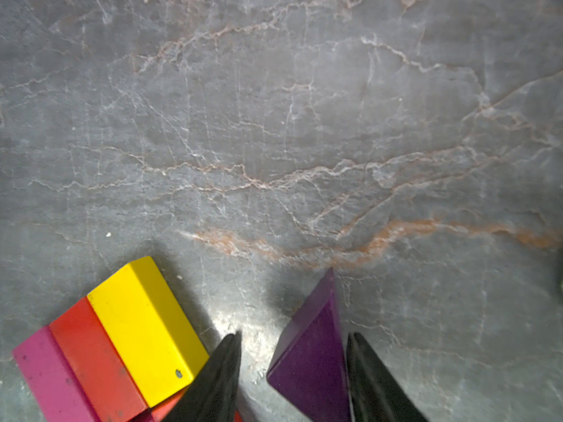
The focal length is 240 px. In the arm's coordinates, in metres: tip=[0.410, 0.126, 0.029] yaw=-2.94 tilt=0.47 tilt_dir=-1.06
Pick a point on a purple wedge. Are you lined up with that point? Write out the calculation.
Purple wedge: at (313, 365)
Going straight down, the gripper lands at: (294, 345)
Offset right in the image ≈ 0.009 m
Offset up in the image ≈ 0.000 m
Image right, in the arm's axes = (cos(yaw), sin(yaw)) = (cos(-2.94), sin(-2.94)) = (-0.980, -0.200)
Image up, in the arm's axes = (-sin(yaw), cos(yaw)) = (0.200, -0.980)
Move = offset right × image right + offset up × image up = 0.009 × (-0.980, -0.200) + 0.000 × (0.200, -0.980) = (-0.009, -0.002) m
New position = tip + move = (0.410, 0.126) + (-0.009, -0.002) = (0.401, 0.124) m
Distance to move = √((-0.009)² + (-0.002)²) = 0.009 m
Lined up (within 0.02 m)? 0.009 < 0.02, so yes
